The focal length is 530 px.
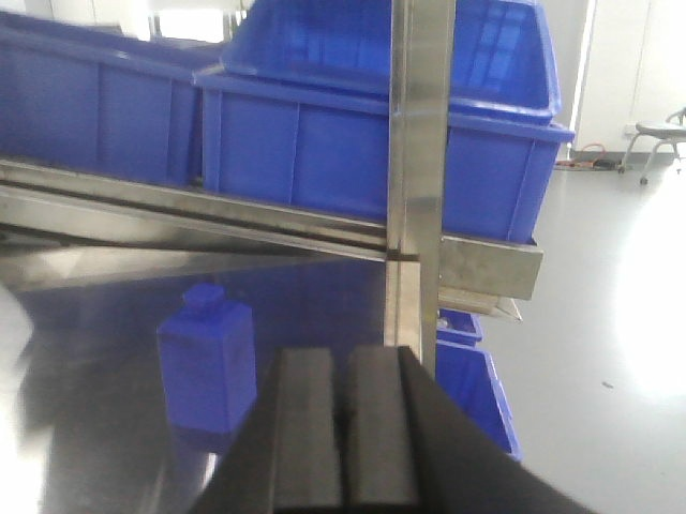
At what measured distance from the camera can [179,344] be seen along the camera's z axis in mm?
323

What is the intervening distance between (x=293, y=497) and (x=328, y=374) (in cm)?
3.1

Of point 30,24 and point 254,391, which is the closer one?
point 254,391

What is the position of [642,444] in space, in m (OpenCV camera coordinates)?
(0.808, 0.556, 1.436)

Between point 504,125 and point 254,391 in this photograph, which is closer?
point 254,391

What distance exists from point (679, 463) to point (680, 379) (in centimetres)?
43.2

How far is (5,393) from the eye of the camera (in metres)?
0.373

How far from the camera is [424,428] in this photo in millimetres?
85

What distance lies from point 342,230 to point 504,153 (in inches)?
8.61

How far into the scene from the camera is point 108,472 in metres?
0.306

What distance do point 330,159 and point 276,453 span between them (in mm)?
605

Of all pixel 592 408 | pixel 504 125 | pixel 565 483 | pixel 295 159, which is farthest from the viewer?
pixel 592 408

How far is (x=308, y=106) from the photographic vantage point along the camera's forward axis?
2.133ft

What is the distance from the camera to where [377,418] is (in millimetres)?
93

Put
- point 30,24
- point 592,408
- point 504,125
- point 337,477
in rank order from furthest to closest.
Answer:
1. point 592,408
2. point 30,24
3. point 504,125
4. point 337,477

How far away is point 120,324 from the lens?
0.469 m

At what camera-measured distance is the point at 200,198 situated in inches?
26.74

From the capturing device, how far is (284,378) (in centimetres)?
10.2

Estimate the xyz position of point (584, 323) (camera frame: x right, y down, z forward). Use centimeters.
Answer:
(93.5, 32.9, 206.0)

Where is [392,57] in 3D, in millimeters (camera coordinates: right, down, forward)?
(53, -193, 560)

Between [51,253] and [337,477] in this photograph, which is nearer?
[337,477]

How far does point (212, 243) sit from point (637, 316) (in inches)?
78.57

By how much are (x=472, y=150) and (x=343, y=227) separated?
0.603 ft
